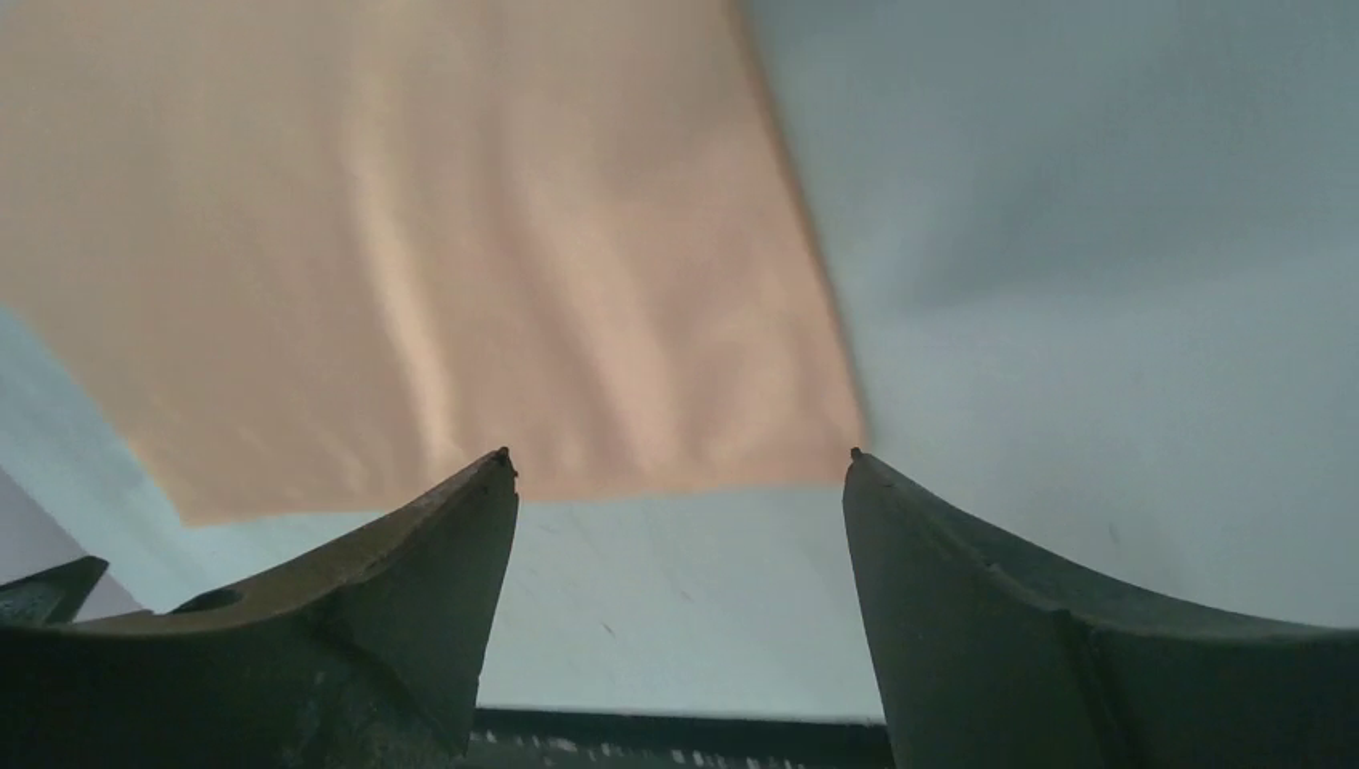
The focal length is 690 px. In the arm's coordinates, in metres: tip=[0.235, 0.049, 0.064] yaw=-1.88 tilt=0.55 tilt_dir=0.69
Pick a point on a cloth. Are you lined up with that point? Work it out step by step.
Cloth: at (407, 239)
Where the gripper would land: (774, 339)
Error right in the picture ~ -0.133 m
Error up in the picture ~ 0.006 m
Picture right, in the arm's axes = (cos(yaw), sin(yaw)) = (cos(-1.88), sin(-1.88)) = (-0.304, -0.953)
Picture up, in the arm's axes = (-sin(yaw), cos(yaw)) = (0.953, -0.304)
Move = error right * picture right + error up * picture up = -0.133 * (-0.304, -0.953) + 0.006 * (0.953, -0.304) = (0.046, 0.125) m
Goal = tip + move = (0.235, 0.049) + (0.046, 0.125) = (0.281, 0.174) m
Distance to move = sqrt(0.046**2 + 0.125**2) = 0.133 m
Lined up (within 0.02 m)? 0.133 >= 0.02, so no
